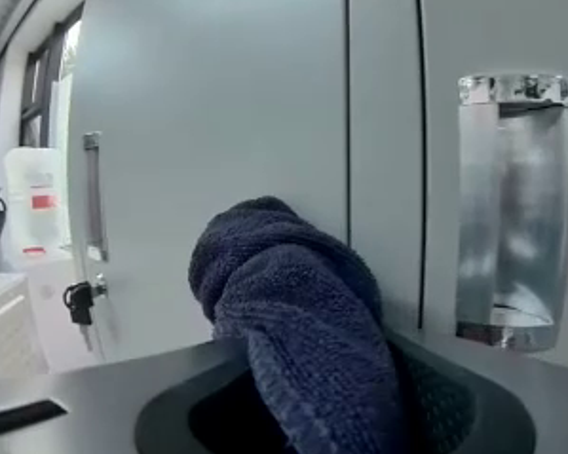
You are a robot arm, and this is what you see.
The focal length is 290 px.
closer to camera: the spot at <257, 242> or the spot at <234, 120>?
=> spot at <257, 242>
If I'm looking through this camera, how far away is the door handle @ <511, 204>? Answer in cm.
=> 8.1
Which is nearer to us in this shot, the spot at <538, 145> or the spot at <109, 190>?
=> spot at <538, 145>
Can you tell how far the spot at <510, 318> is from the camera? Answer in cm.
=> 8.7
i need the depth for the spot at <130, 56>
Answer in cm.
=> 18.5
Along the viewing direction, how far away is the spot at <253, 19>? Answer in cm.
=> 12.5
